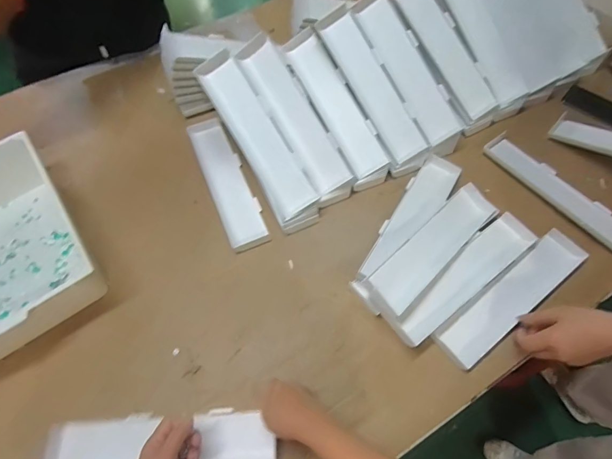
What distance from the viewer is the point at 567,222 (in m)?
0.71

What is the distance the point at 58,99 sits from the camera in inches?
36.22

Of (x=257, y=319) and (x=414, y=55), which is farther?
(x=414, y=55)

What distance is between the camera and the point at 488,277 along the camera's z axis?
2.172 ft

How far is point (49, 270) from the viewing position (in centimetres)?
69.7

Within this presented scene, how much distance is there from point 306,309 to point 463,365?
10.59 inches

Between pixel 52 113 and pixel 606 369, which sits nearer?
pixel 52 113

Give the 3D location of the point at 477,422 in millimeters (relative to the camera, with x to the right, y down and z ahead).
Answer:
(551, 622, 1181)

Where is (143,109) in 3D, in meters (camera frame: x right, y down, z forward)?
(-0.400, -0.295, 0.907)

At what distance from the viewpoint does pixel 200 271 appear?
2.203ft

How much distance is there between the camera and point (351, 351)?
2.035 ft

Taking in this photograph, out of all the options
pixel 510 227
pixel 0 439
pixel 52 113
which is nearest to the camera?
pixel 0 439

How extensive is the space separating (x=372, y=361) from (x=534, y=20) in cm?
86.5

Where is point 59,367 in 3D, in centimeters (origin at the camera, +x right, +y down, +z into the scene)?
(-39.7, 22.2, 60.2)

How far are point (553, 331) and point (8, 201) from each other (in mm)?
1025

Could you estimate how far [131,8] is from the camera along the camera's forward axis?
3.228 ft

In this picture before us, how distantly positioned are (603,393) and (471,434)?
0.40 m

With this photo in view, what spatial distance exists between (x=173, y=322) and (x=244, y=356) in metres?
0.14

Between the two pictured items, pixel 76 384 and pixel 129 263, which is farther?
pixel 129 263

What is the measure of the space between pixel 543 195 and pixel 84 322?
2.934 feet

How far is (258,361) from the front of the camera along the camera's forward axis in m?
0.62

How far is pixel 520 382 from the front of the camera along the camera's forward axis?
1172 mm

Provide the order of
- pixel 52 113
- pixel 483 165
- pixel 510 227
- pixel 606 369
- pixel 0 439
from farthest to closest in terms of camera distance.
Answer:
pixel 606 369, pixel 52 113, pixel 483 165, pixel 510 227, pixel 0 439
